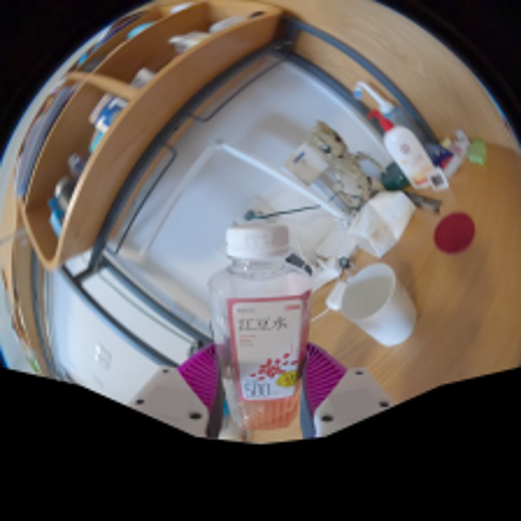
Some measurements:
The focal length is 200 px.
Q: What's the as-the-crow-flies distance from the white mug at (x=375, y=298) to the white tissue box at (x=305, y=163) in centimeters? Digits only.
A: 35.5
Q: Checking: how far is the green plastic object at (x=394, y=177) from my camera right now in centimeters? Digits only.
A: 37.7
